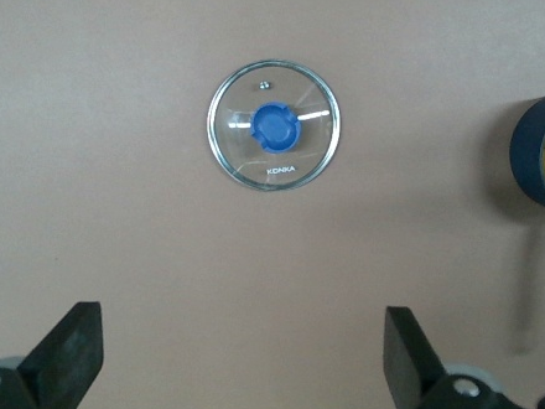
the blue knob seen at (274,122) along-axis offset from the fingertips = 41.7 cm
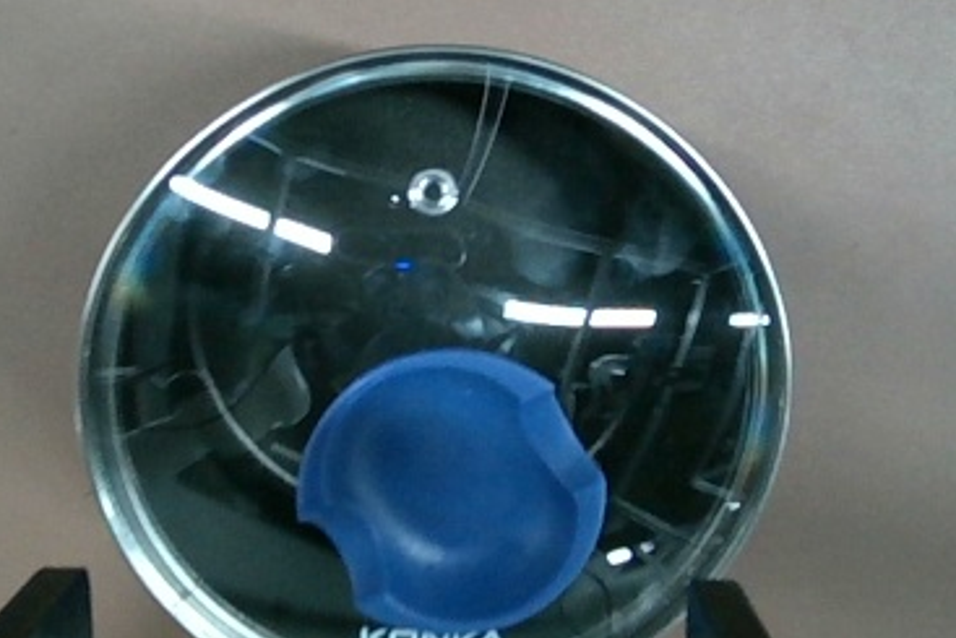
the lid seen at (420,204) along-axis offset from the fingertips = 10.6 cm
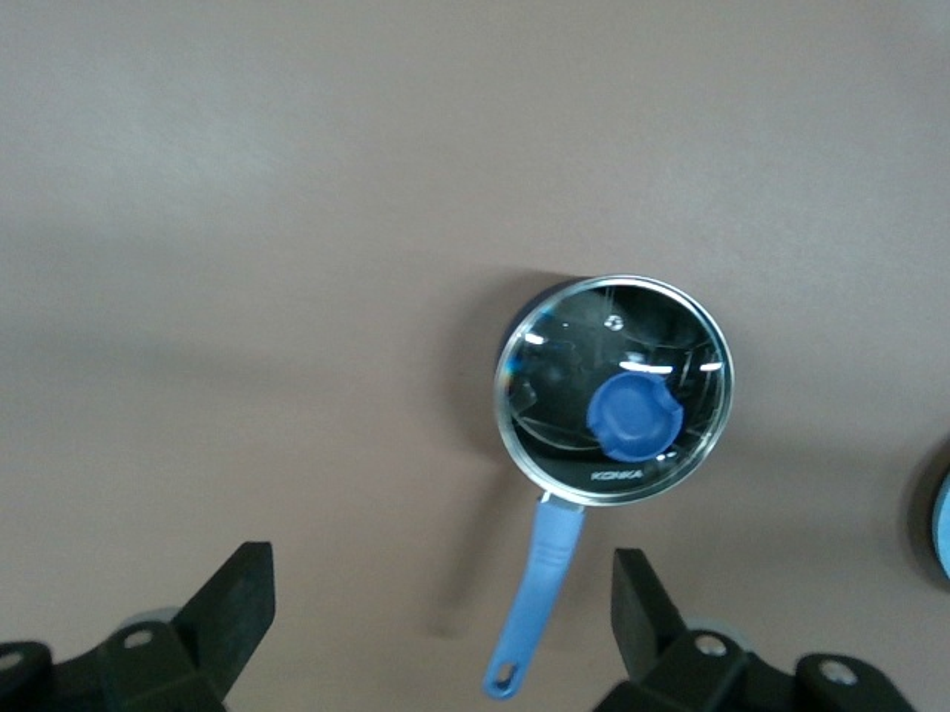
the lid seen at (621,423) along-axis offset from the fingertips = 20.3 cm
